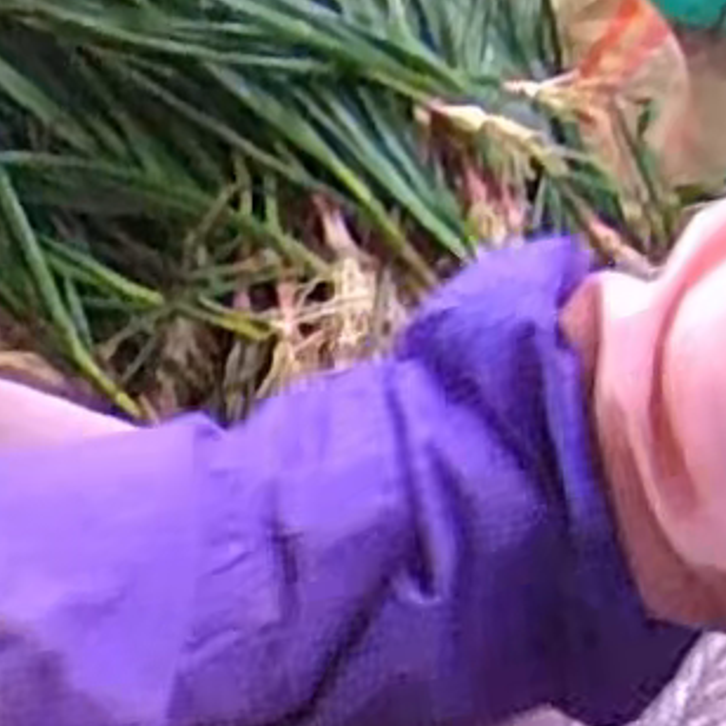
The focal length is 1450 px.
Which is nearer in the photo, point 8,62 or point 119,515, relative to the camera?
point 119,515

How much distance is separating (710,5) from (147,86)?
2.127 feet

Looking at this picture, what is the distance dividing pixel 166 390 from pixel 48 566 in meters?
0.439

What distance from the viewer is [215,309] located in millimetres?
739

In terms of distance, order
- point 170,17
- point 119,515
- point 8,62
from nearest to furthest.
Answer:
point 119,515 → point 170,17 → point 8,62

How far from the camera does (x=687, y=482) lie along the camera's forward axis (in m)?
0.348

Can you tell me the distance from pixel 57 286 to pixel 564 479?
0.460m

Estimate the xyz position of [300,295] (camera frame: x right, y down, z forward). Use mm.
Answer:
(-32, -34, 727)

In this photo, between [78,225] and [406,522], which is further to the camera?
[78,225]

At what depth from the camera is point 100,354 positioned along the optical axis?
0.742 m

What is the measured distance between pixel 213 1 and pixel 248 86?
0.154 ft

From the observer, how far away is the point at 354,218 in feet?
2.487

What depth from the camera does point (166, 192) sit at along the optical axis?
75.8 centimetres

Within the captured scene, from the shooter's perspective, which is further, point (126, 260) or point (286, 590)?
point (126, 260)

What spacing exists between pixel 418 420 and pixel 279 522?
0.047 m

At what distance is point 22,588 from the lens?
0.296m

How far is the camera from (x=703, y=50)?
1244 millimetres

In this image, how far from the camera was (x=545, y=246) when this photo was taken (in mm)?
391

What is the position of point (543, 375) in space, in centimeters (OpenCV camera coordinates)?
(4.4, 0.3, 36.0)

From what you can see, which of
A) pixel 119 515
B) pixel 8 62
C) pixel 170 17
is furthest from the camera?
pixel 8 62

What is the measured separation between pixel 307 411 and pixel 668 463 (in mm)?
94

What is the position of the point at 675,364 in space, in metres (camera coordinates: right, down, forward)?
(0.073, 0.000, 0.345)

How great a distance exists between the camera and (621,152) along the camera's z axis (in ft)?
2.855
